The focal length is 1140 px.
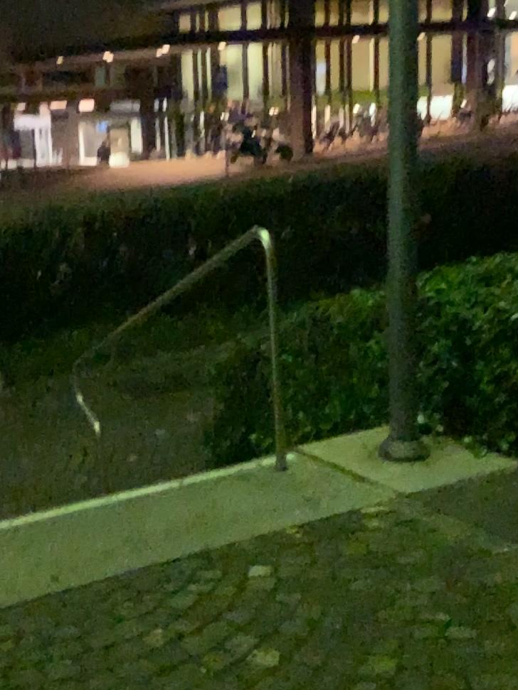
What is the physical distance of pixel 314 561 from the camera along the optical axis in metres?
3.63

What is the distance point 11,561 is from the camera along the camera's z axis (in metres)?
3.70

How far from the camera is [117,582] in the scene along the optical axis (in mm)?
3531

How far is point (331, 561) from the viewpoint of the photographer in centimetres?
363

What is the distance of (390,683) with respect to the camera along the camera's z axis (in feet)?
9.34

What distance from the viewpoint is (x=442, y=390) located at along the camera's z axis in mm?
5012

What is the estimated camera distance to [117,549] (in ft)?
12.4

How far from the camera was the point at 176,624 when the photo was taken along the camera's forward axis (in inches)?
127
